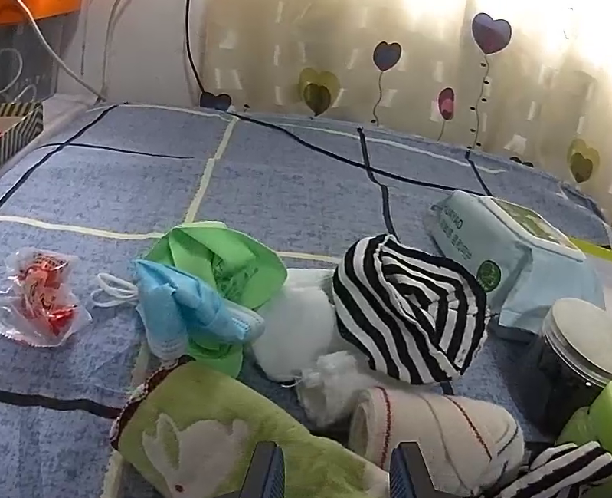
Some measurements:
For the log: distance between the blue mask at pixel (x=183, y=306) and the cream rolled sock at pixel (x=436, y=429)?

Best guess: 12 centimeters.

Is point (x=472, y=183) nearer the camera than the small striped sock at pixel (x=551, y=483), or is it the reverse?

Should be the small striped sock at pixel (x=551, y=483).

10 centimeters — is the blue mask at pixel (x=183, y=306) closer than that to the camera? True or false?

false

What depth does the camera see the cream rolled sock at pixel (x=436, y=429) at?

Close to 18 centimeters.

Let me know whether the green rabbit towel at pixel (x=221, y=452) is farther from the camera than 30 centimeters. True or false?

false

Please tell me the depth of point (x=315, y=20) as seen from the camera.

59 centimeters from the camera.

